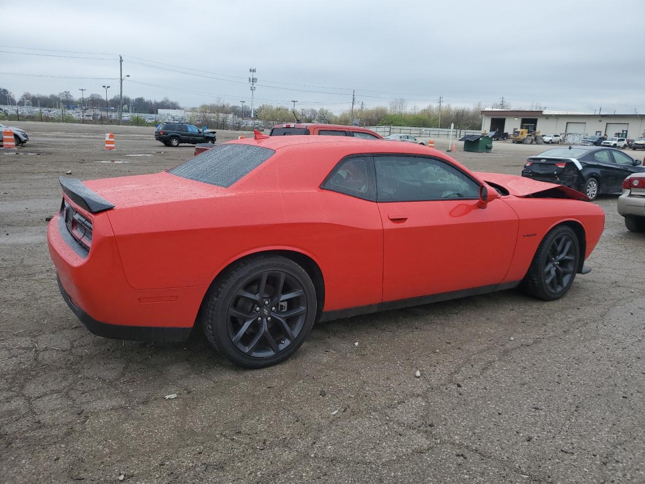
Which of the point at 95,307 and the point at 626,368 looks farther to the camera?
the point at 626,368

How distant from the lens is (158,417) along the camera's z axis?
2.86 meters

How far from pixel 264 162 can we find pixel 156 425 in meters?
1.83

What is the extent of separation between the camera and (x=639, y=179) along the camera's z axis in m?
8.14

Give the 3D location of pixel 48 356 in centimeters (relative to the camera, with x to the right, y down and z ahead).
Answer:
(-187, 78, 350)

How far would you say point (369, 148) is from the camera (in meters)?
3.97

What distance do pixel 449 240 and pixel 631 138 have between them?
85.3 metres

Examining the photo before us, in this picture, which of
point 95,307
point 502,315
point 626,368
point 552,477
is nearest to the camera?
point 552,477

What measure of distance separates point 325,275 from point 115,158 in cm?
1852

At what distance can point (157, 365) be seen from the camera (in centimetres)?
346

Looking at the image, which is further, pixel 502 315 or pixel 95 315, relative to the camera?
pixel 502 315

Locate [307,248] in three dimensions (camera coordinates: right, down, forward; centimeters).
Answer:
(-10, 4, 346)

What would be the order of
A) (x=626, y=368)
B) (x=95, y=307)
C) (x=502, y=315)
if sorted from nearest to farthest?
1. (x=95, y=307)
2. (x=626, y=368)
3. (x=502, y=315)

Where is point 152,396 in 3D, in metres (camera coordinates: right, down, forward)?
(-1.01, 0.92, 3.07)

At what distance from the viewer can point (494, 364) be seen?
3672 millimetres

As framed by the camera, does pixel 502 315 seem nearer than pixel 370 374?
No

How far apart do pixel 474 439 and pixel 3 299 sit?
4052 millimetres

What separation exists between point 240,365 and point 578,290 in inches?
153

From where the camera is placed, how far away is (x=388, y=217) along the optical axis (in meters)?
3.81

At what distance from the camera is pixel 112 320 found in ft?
9.89

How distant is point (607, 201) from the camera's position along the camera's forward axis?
13.6 metres

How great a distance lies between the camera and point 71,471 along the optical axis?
7.82 feet

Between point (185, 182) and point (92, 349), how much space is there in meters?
1.37
